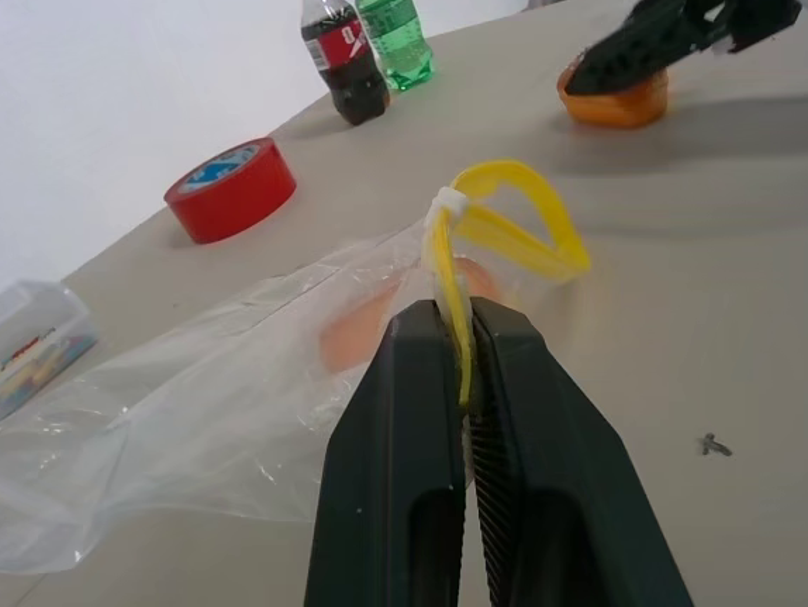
Operator: Compared to 10in, is the red tape roll wider?
Robot: no
Operator: Which is further off, the red tape roll or the green bottle?
Robot: the green bottle
Operator: Tell me the distance from the camera to the orange snack at (641, 106).
Robot: approx. 12.7in
